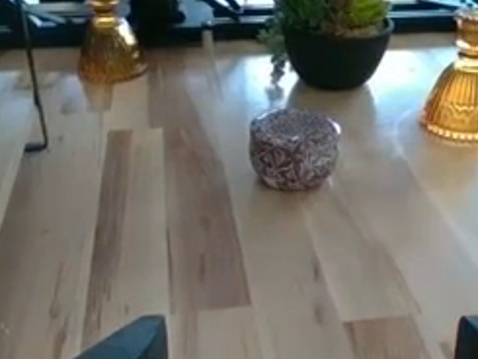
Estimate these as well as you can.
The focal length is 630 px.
Query: What's the actual width across the pink patterned holder? Tell me briefly.
Result: Around 2.3 inches, I'd say.
Query: Looking at this photo, what's the depth of the leafy plant? Answer in a sentence.
Result: It's about 21.6 inches away.
Query: distance camera the pink patterned holder
Tell me briefly.
Result: About 16.5 inches.
Query: The leafy plant at 326,4 and the pink patterned holder at 293,149: distance? Tell me briefly.
Result: Straight line: 7.8 inches.
